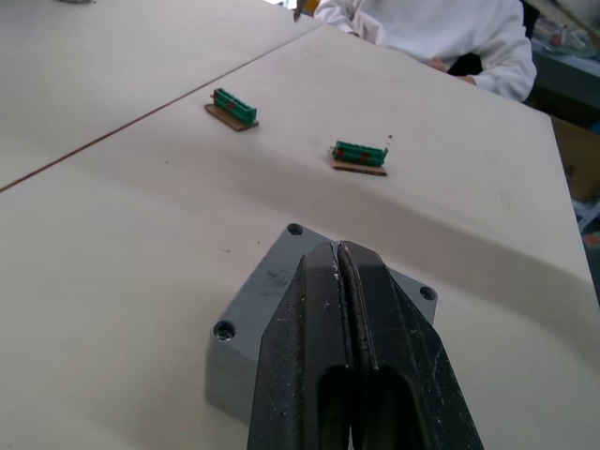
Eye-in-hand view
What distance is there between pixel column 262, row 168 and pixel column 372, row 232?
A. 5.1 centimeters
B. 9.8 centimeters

B. 9.8 centimeters

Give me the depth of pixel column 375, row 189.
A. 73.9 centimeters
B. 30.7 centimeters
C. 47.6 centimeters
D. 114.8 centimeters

B. 30.7 centimeters

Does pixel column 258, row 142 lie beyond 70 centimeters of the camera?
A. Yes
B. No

B. No

